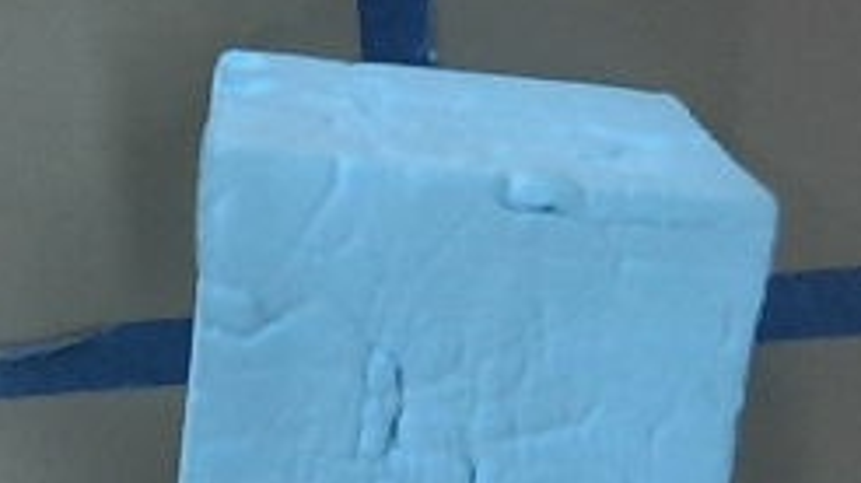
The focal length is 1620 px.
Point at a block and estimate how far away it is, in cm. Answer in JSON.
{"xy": [477, 309], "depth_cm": 16.3}
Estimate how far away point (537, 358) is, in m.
0.164
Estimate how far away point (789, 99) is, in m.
0.221
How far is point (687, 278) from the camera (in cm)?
16.2
